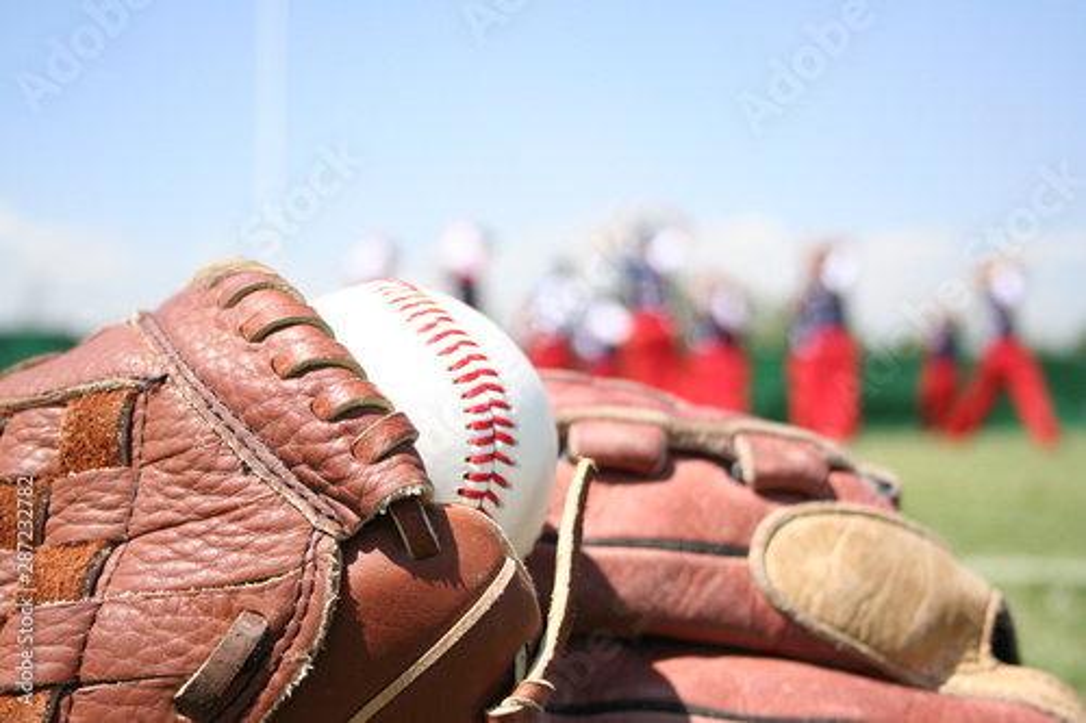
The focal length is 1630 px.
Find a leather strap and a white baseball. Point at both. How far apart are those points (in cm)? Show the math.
Leather strap: pixel (557, 611), depth ≈ 40.2 cm
White baseball: pixel (457, 398), depth ≈ 40.9 cm
Offset in the image plane ≈ 5.8 cm
Depth offset = 40.9 - 40.2 = 0.7 cm
Distance = √(offset in the image plane² + depth offset²) = √(5.8² + 0.7²) = 5.8 cm
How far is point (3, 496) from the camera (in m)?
0.390
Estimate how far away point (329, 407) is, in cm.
37.3
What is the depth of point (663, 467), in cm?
49.8
